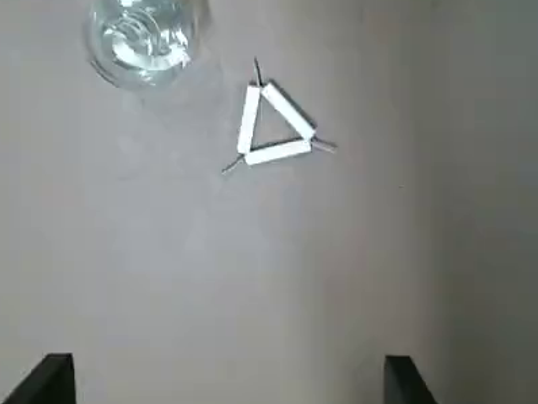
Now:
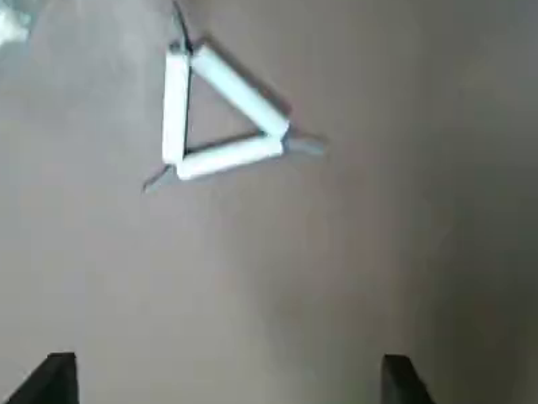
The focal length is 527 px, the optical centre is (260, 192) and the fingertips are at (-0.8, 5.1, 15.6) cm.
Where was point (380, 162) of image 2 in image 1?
[371, 162]
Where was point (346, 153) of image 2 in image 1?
[351, 153]
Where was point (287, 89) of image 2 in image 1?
[315, 114]
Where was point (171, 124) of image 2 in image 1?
[245, 129]
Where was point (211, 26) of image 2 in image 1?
[274, 75]
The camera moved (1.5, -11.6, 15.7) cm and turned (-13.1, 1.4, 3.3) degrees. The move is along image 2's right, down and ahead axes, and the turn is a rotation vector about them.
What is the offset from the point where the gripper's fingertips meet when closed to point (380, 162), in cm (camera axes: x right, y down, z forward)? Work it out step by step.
Same point in image 1: (371, 162)
Lens distortion: small
Corrected for the turn = (371, 162) rotated by (13.1, -1.4, -3.3) degrees = (356, 31)
Shift in y = 31 - 162 = -131 px
Pixels from centre = 31 - 192 = -161 px
Depth = (focal length * move down - pixels from centre * move ahead) / shift = (527 * (-11.6) - (-161) * 15.7) / (-131) = (-6113.2 - (-2527.7)) / (-131) = -3585.5 / (-131) = 27.4 cm
Right of the camera = (x - centre x) * depth / focal length = (380 - 260) * 27.4 / 527 = 6.2 cm
Down from the camera = (y - centre y) * depth / focal length = (162 - 192) * 27.4 / 527 = -1.6 cm
Offset = (right, down, depth) - fingertips = (6.2, -1.6, 27.4) - (-0.8, 5.1, 15.6) = (7.0, -6.7, 11.8) cm
If I closed now, would that point be between the fingertips? no
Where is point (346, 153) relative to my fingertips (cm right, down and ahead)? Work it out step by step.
Same point in image 1: (351, 153)
Lens distortion: small
Corrected for the turn = (351, 153) rotated by (13.1, -1.4, -3.3) degrees = (336, 23)
Shift in y = 23 - 153 = -130 px
Pixels from centre = 23 - 192 = -169 px
Depth = (focal length * move down - pixels from centre * move ahead) / shift = (527 * (-11.6) - (-169) * 15.7) / (-130) = (-6113.2 - (-2653.3)) / (-130) = -3459.9 / (-130) = 26.6 cm
Right of the camera = (x - centre x) * depth / focal length = (346 - 260) * 26.6 / 527 = 4.3 cm
Down from the camera = (y - centre y) * depth / focal length = (153 - 192) * 26.6 / 527 = -2.0 cm
Offset = (right, down, depth) - fingertips = (4.3, -2.0, 26.6) - (-0.8, 5.1, 15.6) = (5.1, -7.1, 11.0) cm
If I closed now, would that point be between the fingertips? no
